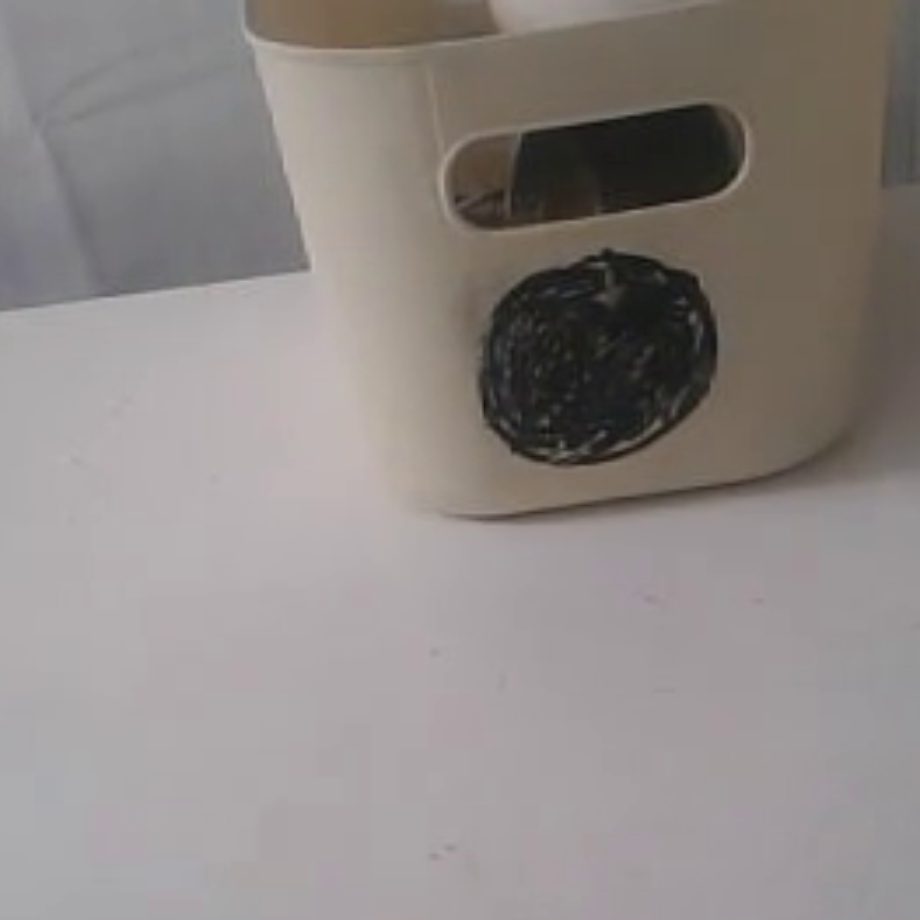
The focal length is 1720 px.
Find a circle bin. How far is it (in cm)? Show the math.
Position in the image: (592, 239)
Endpoints: (299, 213), (879, 213)
Apparent size = 879 - 299 = 580 px
True size ≈ 15.9 cm
Depth = focal length · true size / apparent size = 1720 · 15.9 / 580 = 47.2 cm
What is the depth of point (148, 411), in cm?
62.0
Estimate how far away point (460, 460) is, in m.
0.496
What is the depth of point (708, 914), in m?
0.365
